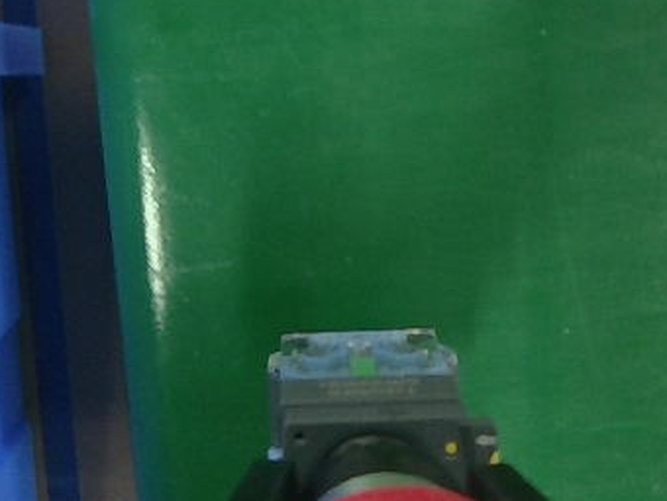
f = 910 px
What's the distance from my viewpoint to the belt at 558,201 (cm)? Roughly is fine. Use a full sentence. Along the camera's viewing axis, the belt at 558,201 is 21 centimeters out.
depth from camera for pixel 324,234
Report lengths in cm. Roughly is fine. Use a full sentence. The camera sees pixel 324,234 at a depth of 21 centimeters.
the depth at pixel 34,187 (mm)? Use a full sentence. Pixel 34,187 sits 269 millimeters from the camera.
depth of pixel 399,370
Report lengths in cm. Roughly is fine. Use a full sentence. In camera coordinates, pixel 399,370 has a depth of 17 centimeters.
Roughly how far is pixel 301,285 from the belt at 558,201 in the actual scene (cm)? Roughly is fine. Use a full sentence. Measured in 3D, the distance from pixel 301,285 to the belt at 558,201 is 6 centimeters.
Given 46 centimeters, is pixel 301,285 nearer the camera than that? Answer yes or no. Yes.
